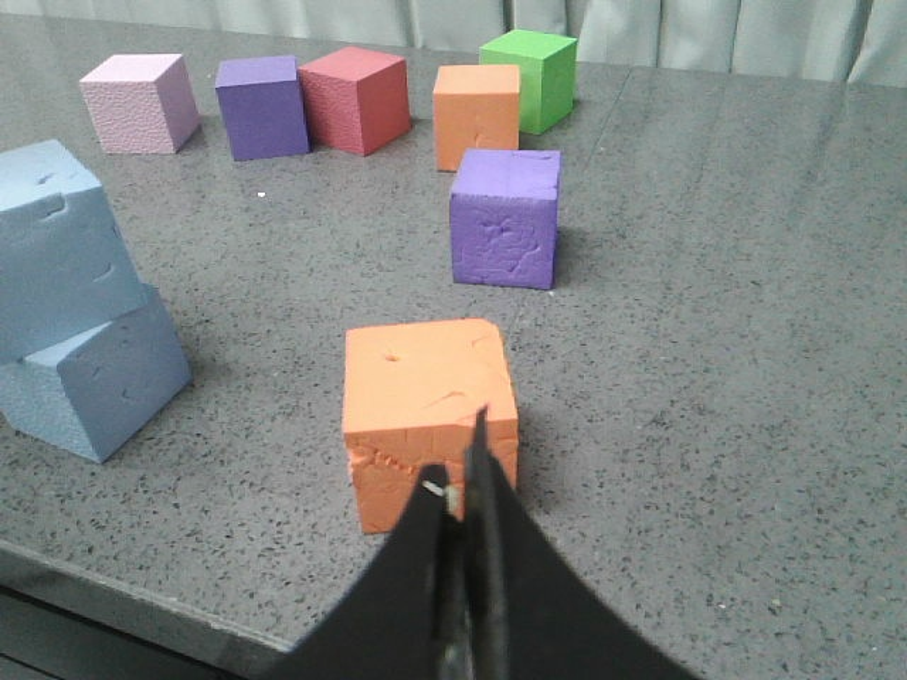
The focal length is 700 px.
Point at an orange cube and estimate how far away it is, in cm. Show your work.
Position in the image: (420, 378)
Opposite edges: (343, 433), (514, 409)
Size in pixels = √((514 - 343)² + (433 - 409)²) = 173 px
Actual size ≈ 6.2 cm
Distance = focal length × actual size / size in pixels = 700 × 6.2 / 173 = 25.1 cm
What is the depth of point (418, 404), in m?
0.256
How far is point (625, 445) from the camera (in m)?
0.315
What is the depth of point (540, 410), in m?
0.334
